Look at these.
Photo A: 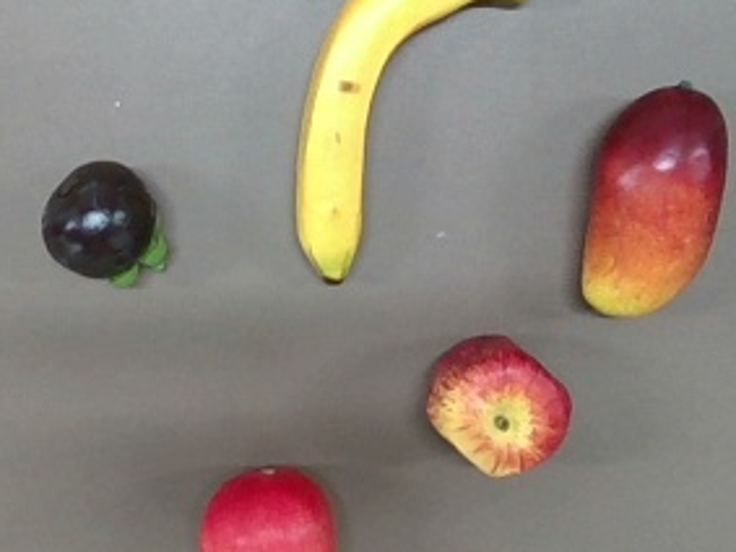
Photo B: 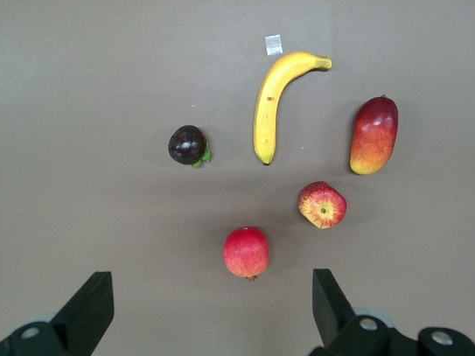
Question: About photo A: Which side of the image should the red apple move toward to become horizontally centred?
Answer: left

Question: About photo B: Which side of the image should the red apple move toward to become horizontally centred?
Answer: left

